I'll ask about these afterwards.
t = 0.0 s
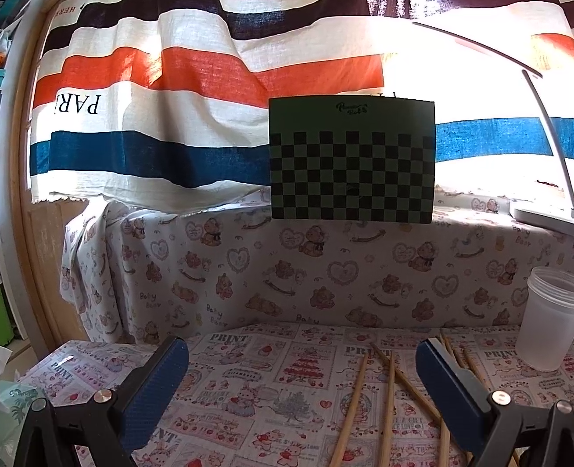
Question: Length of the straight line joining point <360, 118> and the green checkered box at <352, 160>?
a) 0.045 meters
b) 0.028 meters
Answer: a)

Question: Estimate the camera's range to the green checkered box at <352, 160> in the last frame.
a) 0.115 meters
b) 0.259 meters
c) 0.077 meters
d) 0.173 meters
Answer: b)

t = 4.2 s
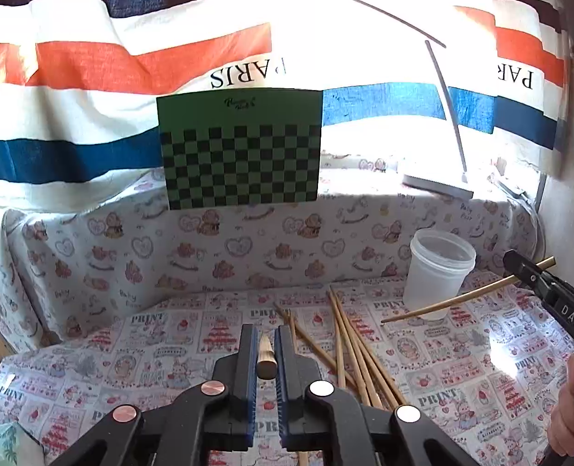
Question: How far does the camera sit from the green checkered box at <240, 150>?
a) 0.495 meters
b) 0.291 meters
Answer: b)

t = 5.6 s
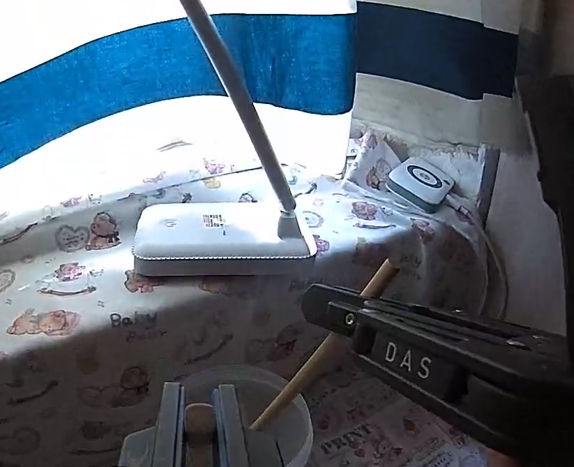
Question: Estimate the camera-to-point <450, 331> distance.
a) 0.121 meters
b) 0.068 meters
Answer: a)

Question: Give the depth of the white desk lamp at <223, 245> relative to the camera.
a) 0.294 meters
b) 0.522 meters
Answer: a)

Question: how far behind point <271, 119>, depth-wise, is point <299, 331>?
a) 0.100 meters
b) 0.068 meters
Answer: b)

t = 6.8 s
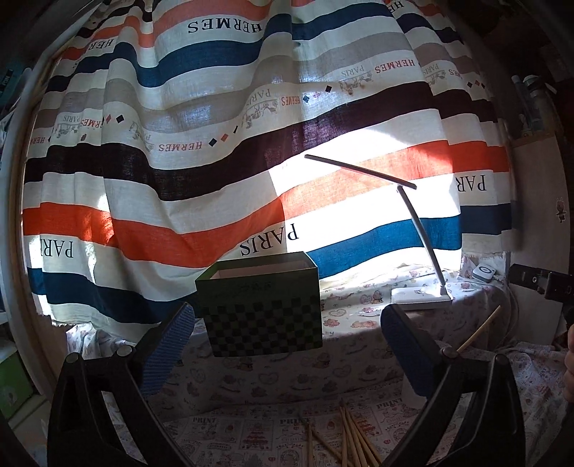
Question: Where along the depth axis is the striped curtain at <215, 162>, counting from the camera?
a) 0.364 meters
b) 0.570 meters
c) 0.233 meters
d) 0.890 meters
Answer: a)

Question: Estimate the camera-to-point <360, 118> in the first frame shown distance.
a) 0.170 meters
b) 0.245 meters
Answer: b)

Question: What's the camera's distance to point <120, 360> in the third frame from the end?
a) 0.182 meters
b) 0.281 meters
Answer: b)

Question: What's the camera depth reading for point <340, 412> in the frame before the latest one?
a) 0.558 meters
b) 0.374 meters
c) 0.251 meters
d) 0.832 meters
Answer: b)

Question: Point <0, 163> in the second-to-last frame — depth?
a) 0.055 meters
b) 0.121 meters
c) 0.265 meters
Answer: c)

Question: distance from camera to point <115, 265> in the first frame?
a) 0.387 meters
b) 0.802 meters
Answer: a)

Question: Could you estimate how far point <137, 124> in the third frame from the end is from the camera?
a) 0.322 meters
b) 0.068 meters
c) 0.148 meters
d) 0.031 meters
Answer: a)

